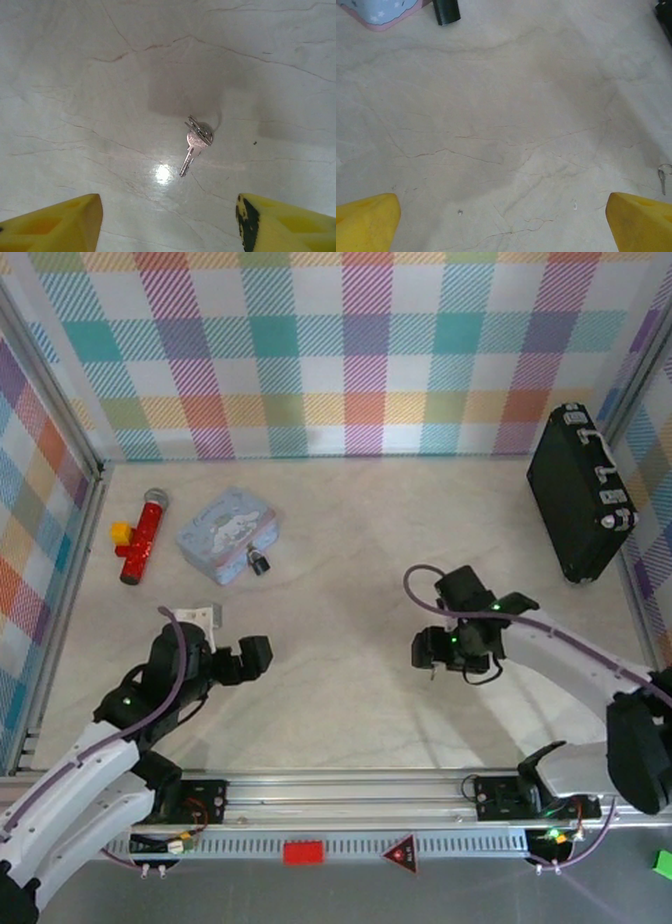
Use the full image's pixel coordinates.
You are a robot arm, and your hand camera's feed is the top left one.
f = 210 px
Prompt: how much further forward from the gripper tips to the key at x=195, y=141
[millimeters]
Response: 47

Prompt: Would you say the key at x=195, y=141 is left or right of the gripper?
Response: right

